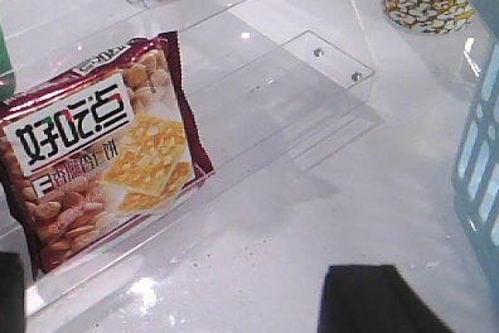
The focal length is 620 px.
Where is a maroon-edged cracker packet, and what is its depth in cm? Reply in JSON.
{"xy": [93, 151], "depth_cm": 38.4}
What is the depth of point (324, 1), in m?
0.635
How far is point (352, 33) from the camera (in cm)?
59.7
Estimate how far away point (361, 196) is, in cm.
46.3
